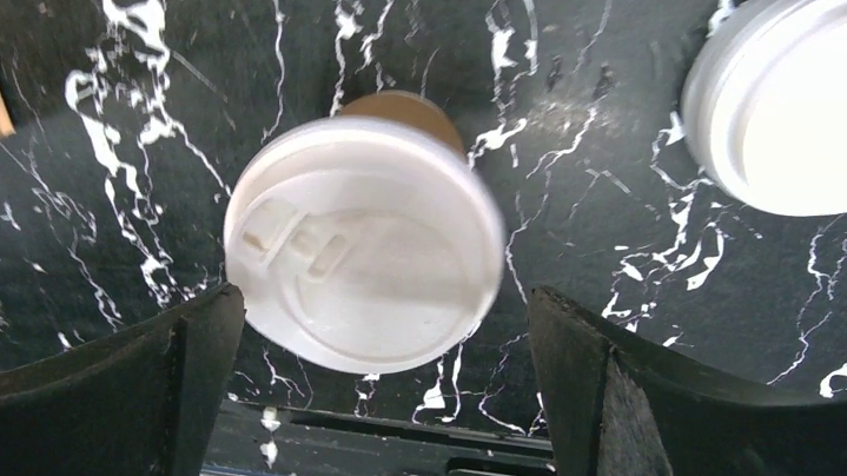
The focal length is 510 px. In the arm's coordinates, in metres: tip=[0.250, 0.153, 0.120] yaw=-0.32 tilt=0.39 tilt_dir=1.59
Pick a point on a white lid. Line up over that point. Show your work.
White lid: pixel (364, 230)
Going straight down, the gripper lands at: (382, 292)
Offset right in the picture ≈ -0.004 m
Offset up in the picture ≈ 0.021 m
Picture right, in the arm's axes = (cos(yaw), sin(yaw)) = (cos(-0.32), sin(-0.32)) = (0.949, -0.315)
Picture up, in the arm's axes = (-sin(yaw), cos(yaw)) = (0.315, 0.949)
Move = offset right × picture right + offset up × picture up = -0.004 × (0.949, -0.315) + 0.021 × (0.315, 0.949) = (0.003, 0.021) m
Target = tip + move = (0.250, 0.153) + (0.003, 0.021) = (0.253, 0.174) m
Length of the move = √(0.003² + 0.021²) = 0.021 m
Lined up already (within 0.02 m)? 0.021 ≥ 0.02, so no
